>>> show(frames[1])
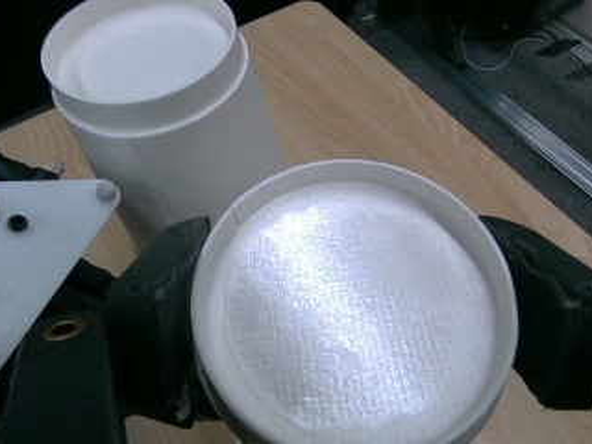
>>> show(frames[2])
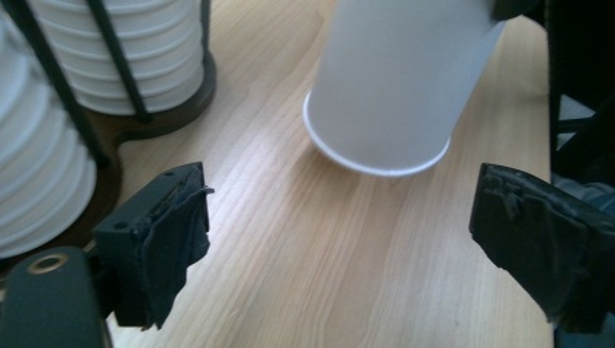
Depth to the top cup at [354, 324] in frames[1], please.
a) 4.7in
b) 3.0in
b)
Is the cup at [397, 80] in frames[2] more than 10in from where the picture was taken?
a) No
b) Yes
a)
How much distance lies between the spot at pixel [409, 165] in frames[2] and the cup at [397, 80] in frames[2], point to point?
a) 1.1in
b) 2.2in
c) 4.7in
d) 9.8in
b)
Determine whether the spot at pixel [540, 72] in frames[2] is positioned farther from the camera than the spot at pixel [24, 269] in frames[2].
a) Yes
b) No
a)
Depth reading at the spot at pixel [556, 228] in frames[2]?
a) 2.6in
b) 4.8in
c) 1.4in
a)
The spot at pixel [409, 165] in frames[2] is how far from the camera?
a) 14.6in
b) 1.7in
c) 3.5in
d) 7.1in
d)
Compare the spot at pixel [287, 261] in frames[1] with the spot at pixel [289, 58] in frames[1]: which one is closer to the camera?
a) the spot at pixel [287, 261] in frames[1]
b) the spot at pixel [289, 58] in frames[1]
a)
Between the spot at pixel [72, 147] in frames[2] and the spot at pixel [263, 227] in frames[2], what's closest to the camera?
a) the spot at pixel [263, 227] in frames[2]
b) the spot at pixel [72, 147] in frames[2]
b)
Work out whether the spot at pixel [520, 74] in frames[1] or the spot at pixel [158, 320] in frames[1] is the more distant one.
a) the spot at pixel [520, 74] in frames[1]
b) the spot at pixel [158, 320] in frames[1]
a)
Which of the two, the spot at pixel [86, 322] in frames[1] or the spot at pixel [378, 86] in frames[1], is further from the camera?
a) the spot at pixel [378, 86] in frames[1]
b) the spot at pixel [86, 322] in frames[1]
a)
